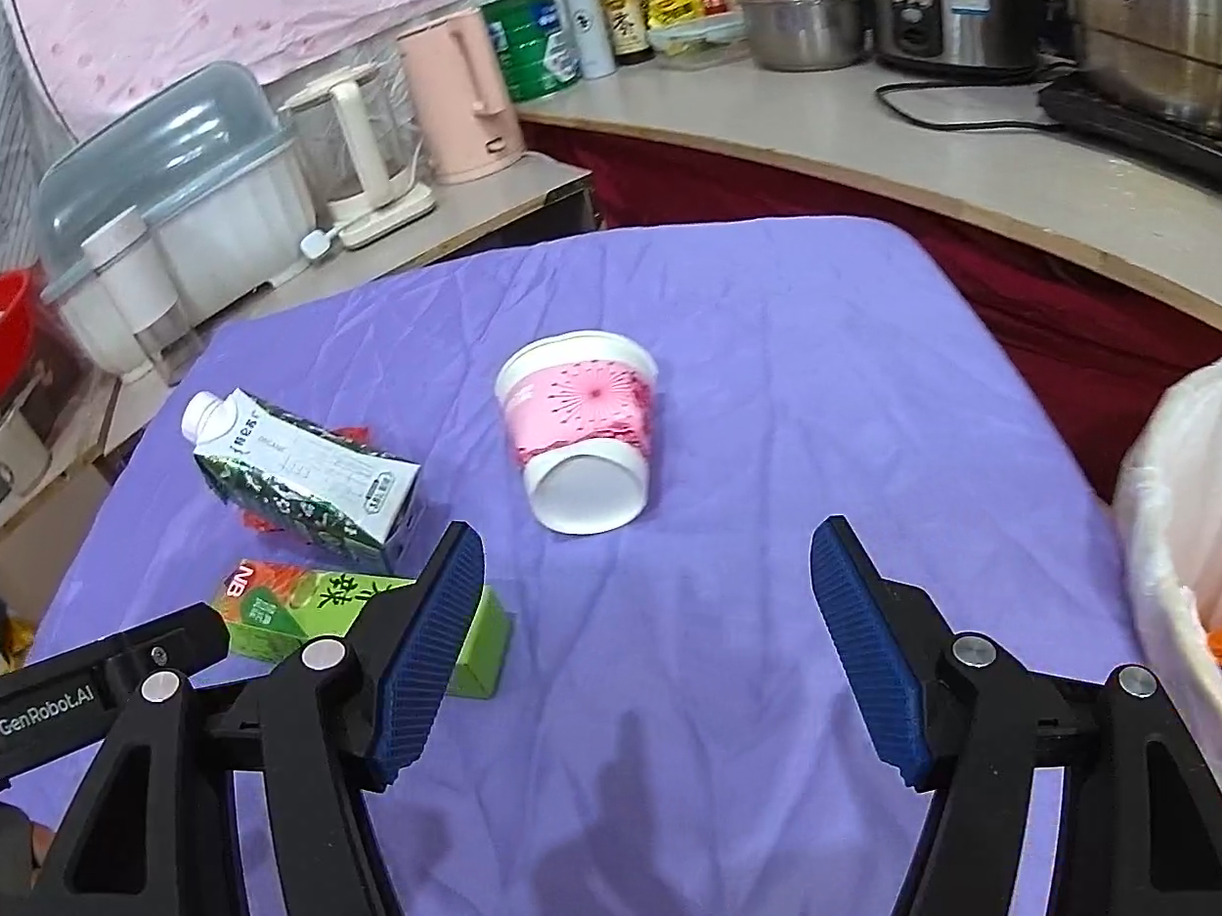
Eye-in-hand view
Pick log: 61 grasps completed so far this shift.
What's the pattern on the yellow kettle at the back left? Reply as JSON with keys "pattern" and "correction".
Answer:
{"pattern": "none, it looks plain", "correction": "the kettle is pink, not yellow"}
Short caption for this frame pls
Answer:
Gripper over a purple-covered table
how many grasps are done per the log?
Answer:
61 grasps
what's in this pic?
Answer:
A black gripper with blue ridged pads reaches over a purple-covered table holding cartons and a paper cup, with kitchen appliances on the counters behind.
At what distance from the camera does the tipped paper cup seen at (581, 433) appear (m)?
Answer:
The scene depth at the tipped paper cup seen at (581, 433) is 0.258 m.
